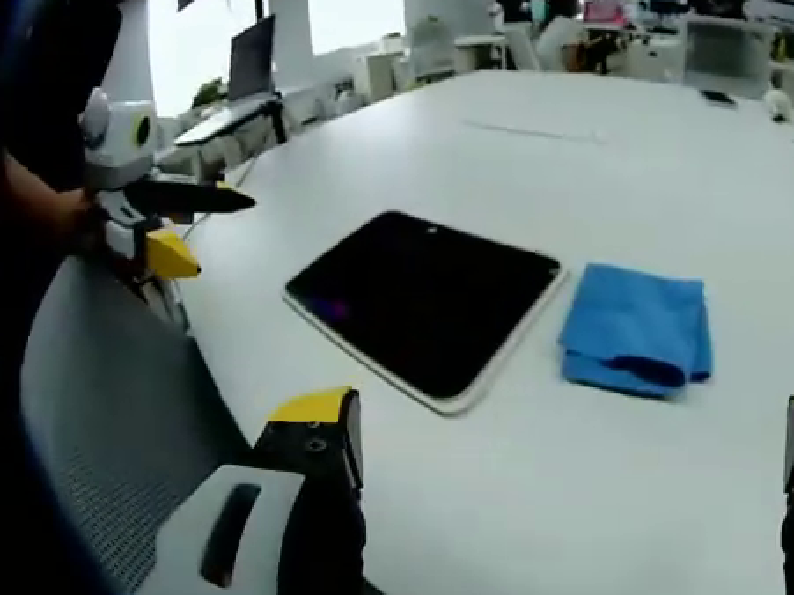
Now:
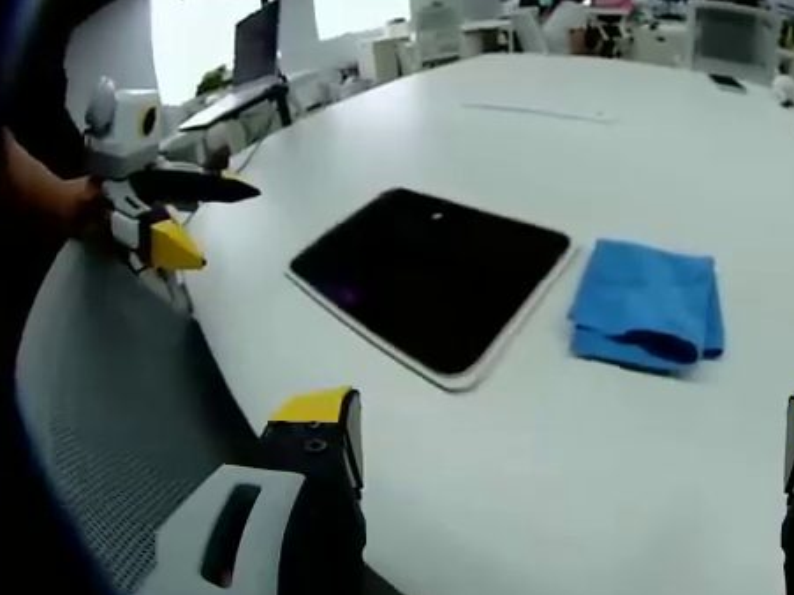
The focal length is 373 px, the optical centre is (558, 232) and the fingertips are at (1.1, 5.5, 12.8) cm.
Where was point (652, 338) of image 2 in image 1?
[640, 364]
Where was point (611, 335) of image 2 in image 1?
[601, 360]
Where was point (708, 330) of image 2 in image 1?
[697, 353]
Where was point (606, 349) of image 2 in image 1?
[596, 374]
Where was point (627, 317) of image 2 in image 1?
[616, 343]
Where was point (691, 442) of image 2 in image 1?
[679, 463]
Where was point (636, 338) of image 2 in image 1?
[625, 363]
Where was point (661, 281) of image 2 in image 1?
[650, 305]
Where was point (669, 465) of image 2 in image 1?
[658, 485]
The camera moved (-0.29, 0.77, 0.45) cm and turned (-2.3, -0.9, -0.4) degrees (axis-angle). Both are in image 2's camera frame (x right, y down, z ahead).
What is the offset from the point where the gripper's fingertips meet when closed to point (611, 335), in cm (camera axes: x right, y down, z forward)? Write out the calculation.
In image 1: (601, 360)
Lens distortion: small
Without the rotation = (601, 360) rotated by (2.3, 0.9, 0.4) degrees = (606, 344)
Disparity in y = 344 − 335 = 9 px, too small to triangulate
Estimated depth ≈ 21.8 cm
Right of the camera ≈ 3.2 cm
Down from the camera ≈ 6.2 cm
Offset = (right, down, depth) − fingertips = (3.2, 6.2, 21.8) − (1.1, 5.5, 12.8) = (2.1, 0.7, 9.0) cm
Would the fingertips close on that exact spot? no
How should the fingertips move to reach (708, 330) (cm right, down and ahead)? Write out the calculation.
In image 1: (697, 353)
Lens distortion: too large to triangulate
Estimated depth ≈ 21.8 cm
Right of the camera ≈ 9.5 cm
Down from the camera ≈ 6.2 cm
Offset = (right, down, depth) − fingertips = (9.5, 6.2, 21.8) − (1.1, 5.5, 12.8) = (8.4, 0.7, 9.0) cm
Would the fingertips close on that exact spot? no
